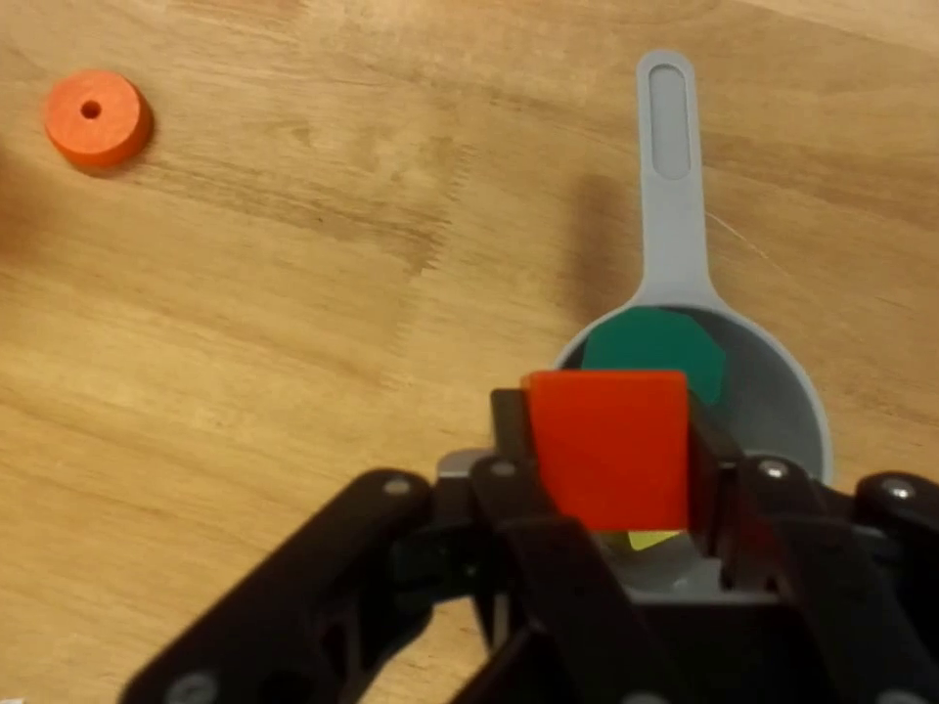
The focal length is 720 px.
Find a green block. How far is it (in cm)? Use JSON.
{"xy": [648, 338], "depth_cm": 19.9}
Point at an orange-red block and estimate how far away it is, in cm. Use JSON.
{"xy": [609, 417], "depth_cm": 15.1}
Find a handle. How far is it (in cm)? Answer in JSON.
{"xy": [675, 277], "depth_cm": 21.1}
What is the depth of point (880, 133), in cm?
28.8
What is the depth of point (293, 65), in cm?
28.5
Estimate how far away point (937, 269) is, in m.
0.278
